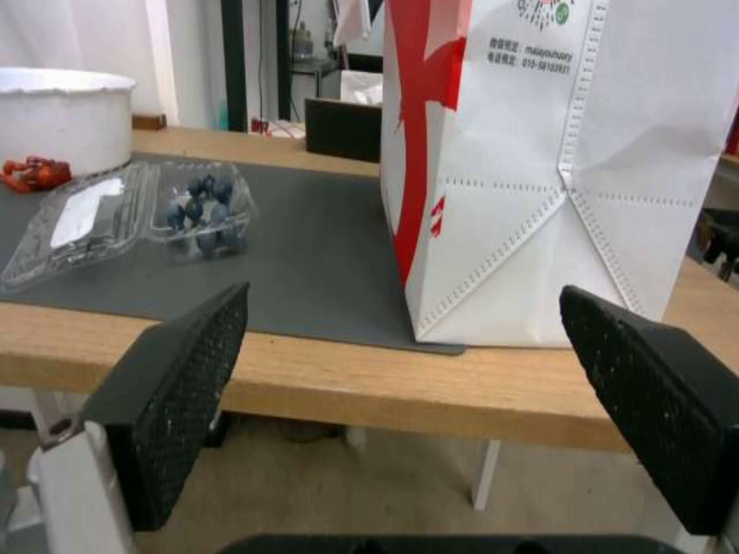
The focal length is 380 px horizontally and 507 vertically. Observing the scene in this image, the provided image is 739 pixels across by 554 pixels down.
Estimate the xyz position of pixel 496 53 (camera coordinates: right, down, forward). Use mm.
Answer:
(77, -101, 225)

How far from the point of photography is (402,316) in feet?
1.046

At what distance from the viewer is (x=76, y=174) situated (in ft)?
1.685

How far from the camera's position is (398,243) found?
33.5cm

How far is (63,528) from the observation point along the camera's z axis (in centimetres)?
5.6

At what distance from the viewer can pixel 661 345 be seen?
85 millimetres

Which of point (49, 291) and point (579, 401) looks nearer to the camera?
point (579, 401)

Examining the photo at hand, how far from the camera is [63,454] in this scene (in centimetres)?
6.1

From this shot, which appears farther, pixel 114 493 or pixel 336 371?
pixel 336 371

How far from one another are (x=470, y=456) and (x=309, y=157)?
93.8 cm

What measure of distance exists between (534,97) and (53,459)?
26.0 cm

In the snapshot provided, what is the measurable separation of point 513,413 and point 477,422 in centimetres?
2.3

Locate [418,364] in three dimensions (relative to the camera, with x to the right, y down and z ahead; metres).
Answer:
(0.035, 0.048, 0.274)

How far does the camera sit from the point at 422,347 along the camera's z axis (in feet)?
0.940

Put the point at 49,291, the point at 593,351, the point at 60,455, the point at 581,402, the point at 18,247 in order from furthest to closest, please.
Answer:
the point at 18,247 → the point at 49,291 → the point at 581,402 → the point at 593,351 → the point at 60,455

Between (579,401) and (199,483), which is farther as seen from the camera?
(199,483)

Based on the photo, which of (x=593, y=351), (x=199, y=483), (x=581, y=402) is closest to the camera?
(x=593, y=351)

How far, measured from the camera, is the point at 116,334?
0.276 m

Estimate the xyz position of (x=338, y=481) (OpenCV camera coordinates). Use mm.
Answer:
(-95, 470, 1144)

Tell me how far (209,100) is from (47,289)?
2.610ft

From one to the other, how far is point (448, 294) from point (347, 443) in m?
1.065

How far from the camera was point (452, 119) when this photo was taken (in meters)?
0.234

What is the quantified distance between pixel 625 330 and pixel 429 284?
17.8 cm
